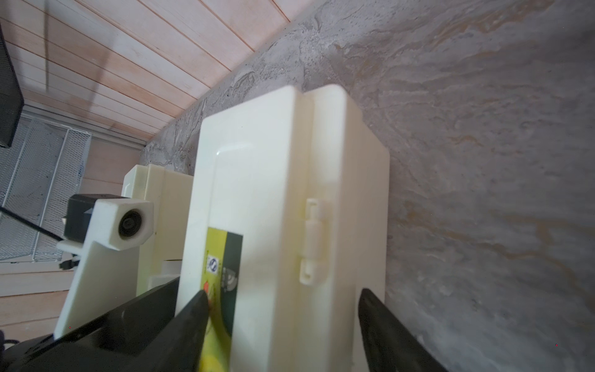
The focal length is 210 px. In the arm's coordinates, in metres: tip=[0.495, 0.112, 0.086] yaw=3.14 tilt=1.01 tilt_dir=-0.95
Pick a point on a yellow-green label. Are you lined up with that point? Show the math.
Yellow-green label: at (224, 243)
Spot straight below the gripper: (357, 285)
Error right in the image ~ -0.017 m
Error up in the image ~ 0.024 m
Image right, in the arm's axes = (cos(yaw), sin(yaw)) = (cos(3.14), sin(3.14)) = (-1.000, 0.002)
Image up, in the arm's axes = (-sin(yaw), cos(yaw)) = (-0.002, -1.000)
Move = error right * image right + error up * image up = -0.017 * (-1.000, 0.002) + 0.024 * (-0.002, -1.000) = (0.017, -0.024) m
New position = tip + move = (0.495, 0.112) + (0.017, -0.024) = (0.512, 0.088) m
Distance to move = sqrt(0.017**2 + (-0.024)**2) = 0.029 m
Lined up (within 0.02 m)? 0.029 >= 0.02, so no
